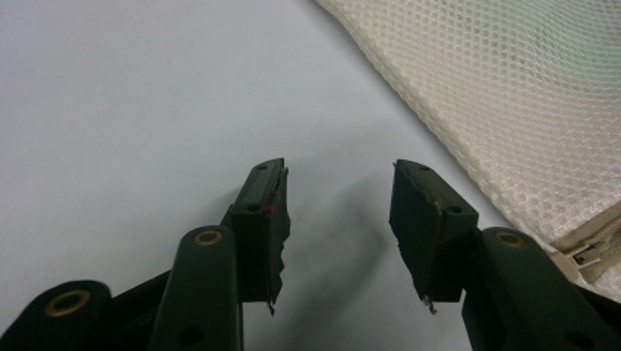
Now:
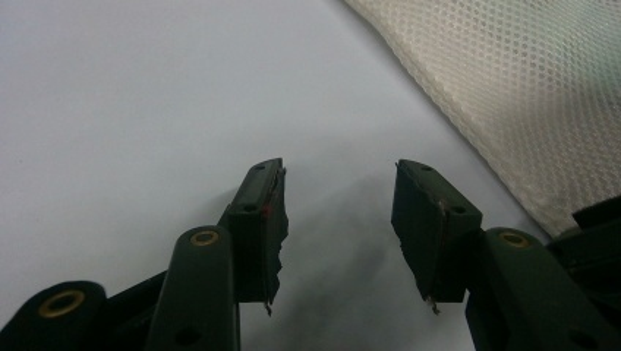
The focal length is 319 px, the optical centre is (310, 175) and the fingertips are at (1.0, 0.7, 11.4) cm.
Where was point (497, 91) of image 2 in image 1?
[467, 84]
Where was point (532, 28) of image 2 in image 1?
[502, 17]
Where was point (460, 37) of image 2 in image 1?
[428, 29]
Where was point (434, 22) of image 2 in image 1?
[399, 14]
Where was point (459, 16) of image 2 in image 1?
[426, 8]
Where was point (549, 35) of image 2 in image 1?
[521, 24]
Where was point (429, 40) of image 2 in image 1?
[395, 33]
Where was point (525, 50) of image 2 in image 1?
[495, 40]
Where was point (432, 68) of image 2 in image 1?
[399, 62]
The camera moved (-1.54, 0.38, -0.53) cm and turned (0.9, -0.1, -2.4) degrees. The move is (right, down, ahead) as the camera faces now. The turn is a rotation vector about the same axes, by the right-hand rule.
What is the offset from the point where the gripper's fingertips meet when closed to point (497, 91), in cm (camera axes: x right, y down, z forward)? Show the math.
Match in image 1: (467, 84)
Lens distortion: small
Without the rotation = (467, 84) rotated by (-0.9, 0.1, 2.4) degrees = (471, 96)
Parallax in x = 471 - 497 = -26 px
Pixels from centre = 471 - 310 = 161 px
Depth = (focal length × move right - pixels from centre × move ahead) / parallax = (319 × (-1.54) - 161 × (-0.53)) / (-26) = (-491.26 - (-85.33)) / (-26) = -405.93 / (-26) = 15.6 cm
Right of the camera = (x - centre x) × depth / focal length = (497 - 310) × 15.6 / 319 = 9.1 cm
Down from the camera = (y - centre y) × depth / focal length = (91 - 175) × 15.6 / 319 = -4.1 cm
Offset = (right, down, depth) - fingertips = (9.1, -4.1, 15.6) - (1.0, 0.7, 11.4) = (8.1, -4.8, 4.2) cm
Is that point where the fingertips would close? no
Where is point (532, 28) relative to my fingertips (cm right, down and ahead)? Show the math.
Match in image 1: (502, 17)
Lens distortion: small
Without the rotation = (502, 17) rotated by (-0.9, 0.1, 2.4) degrees = (508, 31)
Parallax in x = 508 - 532 = -24 px
Pixels from centre = 508 - 310 = 198 px
Depth = (focal length × move right - pixels from centre × move ahead) / parallax = (319 × (-1.54) - 198 × (-0.53)) / (-24) = (-491.26 - (-104.94)) / (-24) = -386.32 / (-24) = 16.1 cm
Right of the camera = (x - centre x) × depth / focal length = (532 - 310) × 16.1 / 319 = 11.2 cm
Down from the camera = (y - centre y) × depth / focal length = (28 - 175) × 16.1 / 319 = -7.4 cm
Offset = (right, down, depth) - fingertips = (11.2, -7.4, 16.1) - (1.0, 0.7, 11.4) = (10.2, -8.1, 4.7) cm
Is that point where the fingertips would close? no
